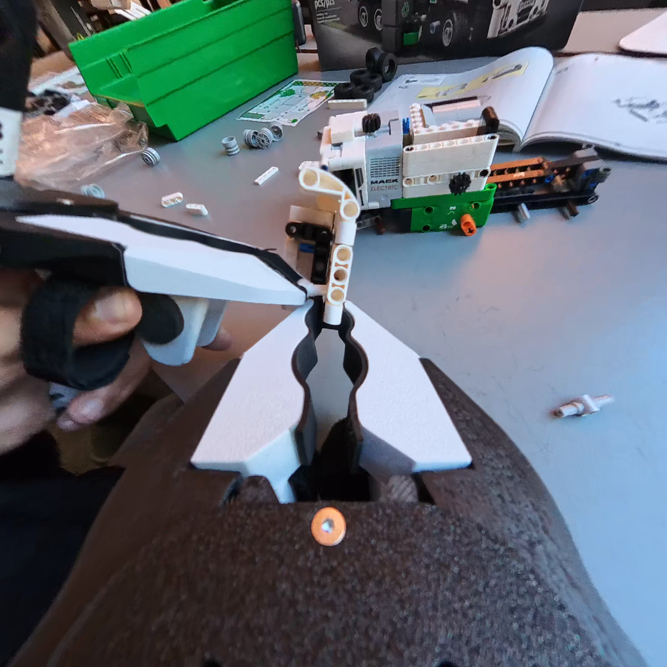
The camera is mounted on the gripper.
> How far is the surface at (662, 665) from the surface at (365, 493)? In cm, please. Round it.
11 centimeters
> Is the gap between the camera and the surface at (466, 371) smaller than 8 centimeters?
No
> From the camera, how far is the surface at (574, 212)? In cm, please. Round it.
About 20 centimeters.
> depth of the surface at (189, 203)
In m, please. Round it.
0.29 meters.
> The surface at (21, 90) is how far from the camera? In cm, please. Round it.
12 centimeters from the camera.
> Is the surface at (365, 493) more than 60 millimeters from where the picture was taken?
Yes
